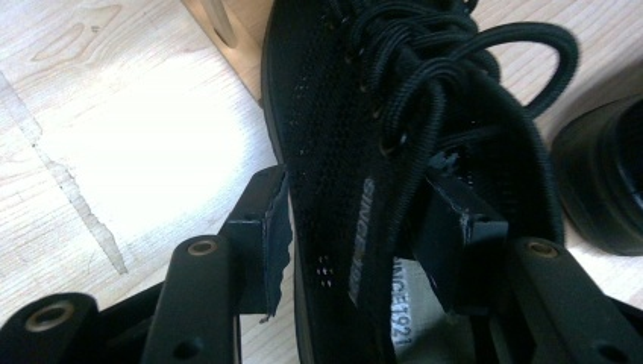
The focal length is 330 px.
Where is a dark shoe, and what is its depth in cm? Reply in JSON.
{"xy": [596, 149], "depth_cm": 16.4}
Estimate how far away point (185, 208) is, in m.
0.187
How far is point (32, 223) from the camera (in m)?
0.183
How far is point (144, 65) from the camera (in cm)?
20.1
